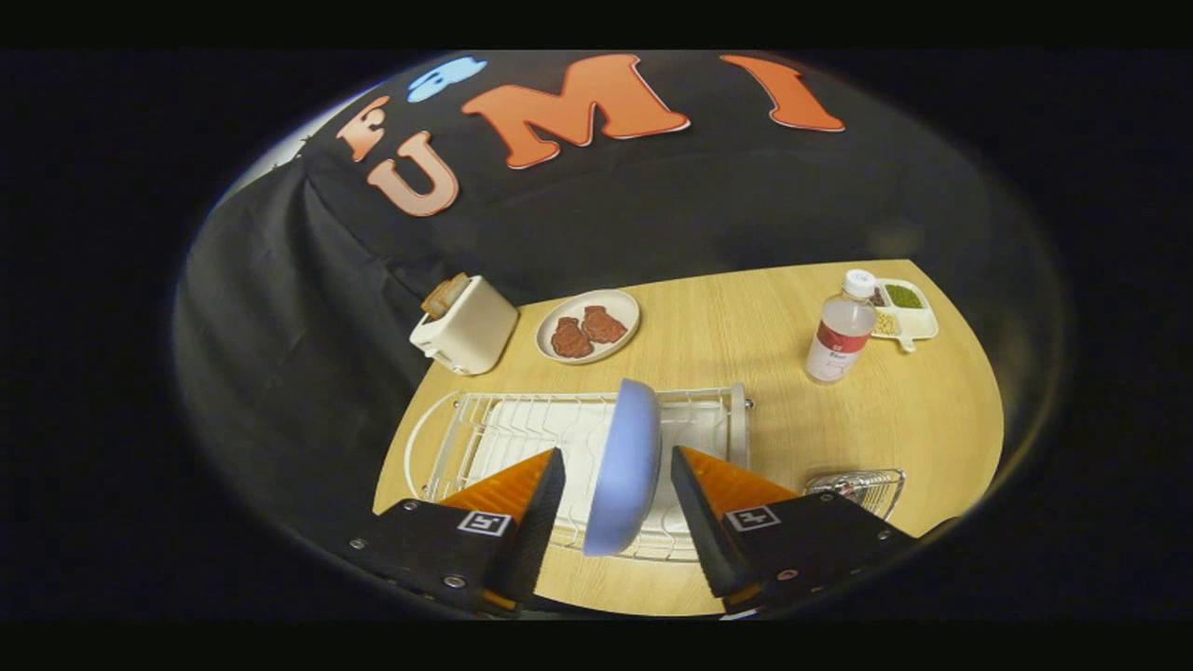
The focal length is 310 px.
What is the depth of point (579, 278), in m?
0.642
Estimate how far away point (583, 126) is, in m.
0.360
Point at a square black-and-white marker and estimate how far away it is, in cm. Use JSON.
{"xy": [482, 523], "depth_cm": 7.1}
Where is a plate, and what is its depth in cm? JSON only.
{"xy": [619, 304], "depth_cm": 52.7}
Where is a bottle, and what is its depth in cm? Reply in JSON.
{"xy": [851, 315], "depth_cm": 21.1}
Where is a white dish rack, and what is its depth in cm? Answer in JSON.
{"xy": [507, 427], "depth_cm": 44.9}
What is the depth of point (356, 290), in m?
0.672
